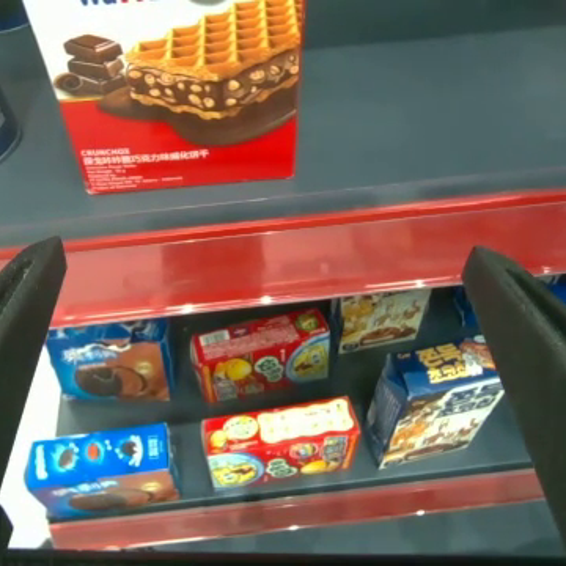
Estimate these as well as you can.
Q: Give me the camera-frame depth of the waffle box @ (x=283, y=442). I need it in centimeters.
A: From where the picture was taken, the waffle box @ (x=283, y=442) is about 47.8 cm away.
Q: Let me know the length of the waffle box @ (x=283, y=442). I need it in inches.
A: Judging from the image, the waffle box @ (x=283, y=442) is about 5.7 in long.
